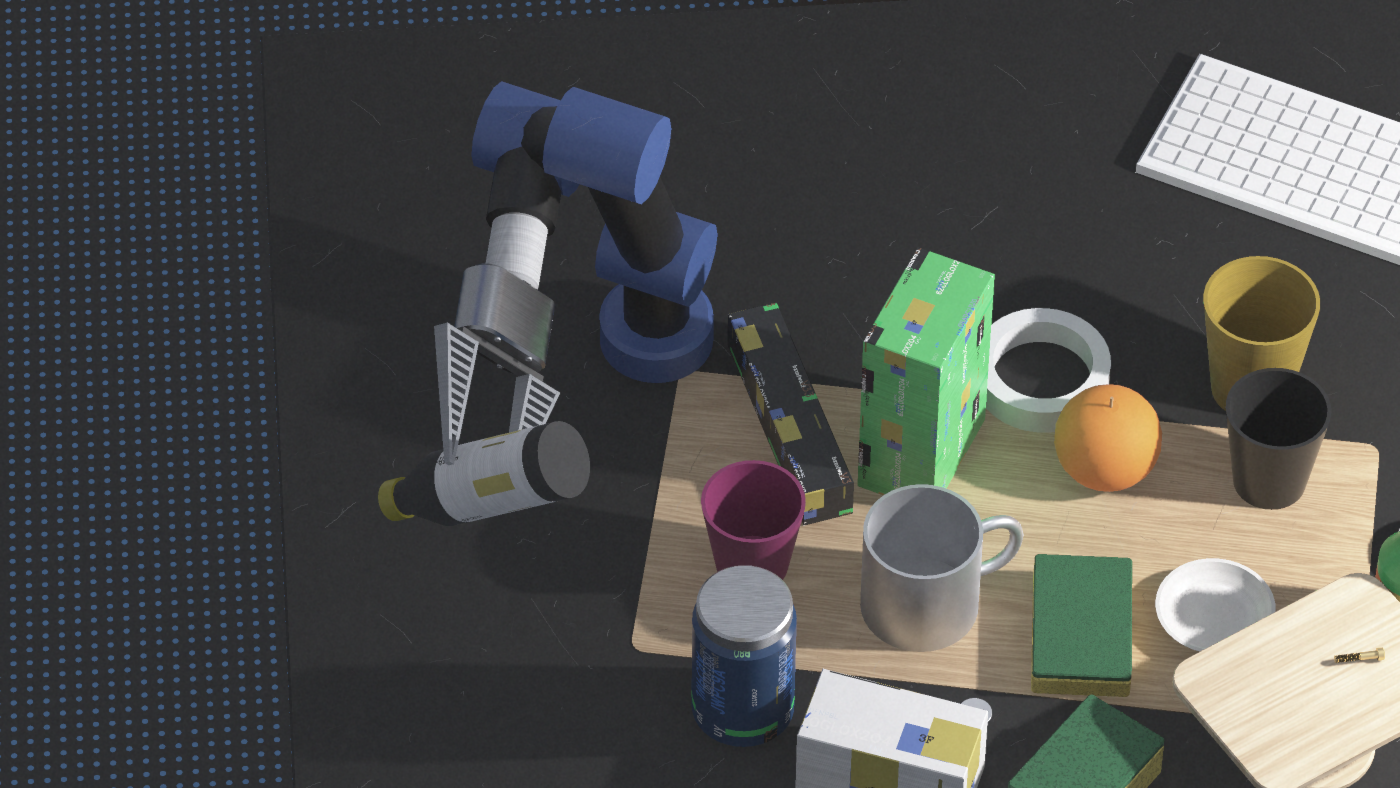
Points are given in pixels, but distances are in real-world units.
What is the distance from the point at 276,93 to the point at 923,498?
689mm

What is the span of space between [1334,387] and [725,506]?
491 millimetres

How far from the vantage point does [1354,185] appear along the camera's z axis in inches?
184.28

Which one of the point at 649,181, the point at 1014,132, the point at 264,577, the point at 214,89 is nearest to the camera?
the point at 649,181

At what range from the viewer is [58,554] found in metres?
5.483

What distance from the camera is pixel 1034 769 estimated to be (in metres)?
4.296

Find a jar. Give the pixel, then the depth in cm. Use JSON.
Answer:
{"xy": [743, 656], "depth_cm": 426.9}

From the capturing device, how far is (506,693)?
14.393 ft

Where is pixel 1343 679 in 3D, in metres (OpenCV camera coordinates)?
(0.462, 0.205, 4.301)

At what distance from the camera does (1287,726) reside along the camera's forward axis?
4.274 meters

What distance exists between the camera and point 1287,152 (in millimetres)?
4706

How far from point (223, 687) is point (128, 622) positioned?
0.379 feet

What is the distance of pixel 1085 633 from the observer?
14.404 feet

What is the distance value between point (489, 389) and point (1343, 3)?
79.0cm

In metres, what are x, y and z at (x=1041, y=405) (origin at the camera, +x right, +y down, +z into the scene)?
(0.258, 0.009, 4.529)

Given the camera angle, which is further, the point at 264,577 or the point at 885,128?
the point at 264,577

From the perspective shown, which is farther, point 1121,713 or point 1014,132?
point 1014,132

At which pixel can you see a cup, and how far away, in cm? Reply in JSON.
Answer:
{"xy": [753, 515], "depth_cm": 446.0}

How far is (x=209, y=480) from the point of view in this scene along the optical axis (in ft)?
18.169
